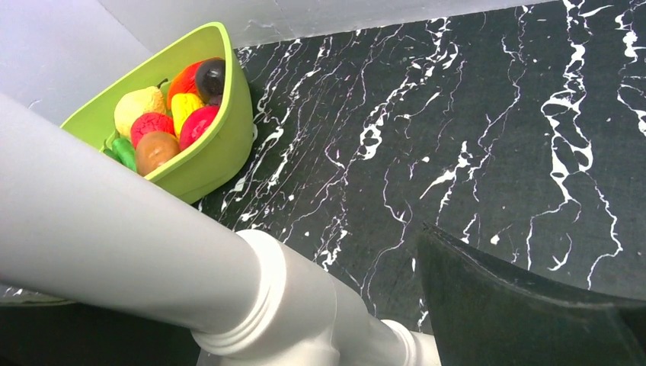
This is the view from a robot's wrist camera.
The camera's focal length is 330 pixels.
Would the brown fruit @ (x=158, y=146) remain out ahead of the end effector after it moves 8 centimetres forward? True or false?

True.

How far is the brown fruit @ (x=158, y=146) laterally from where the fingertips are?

Left: 18.4 centimetres.

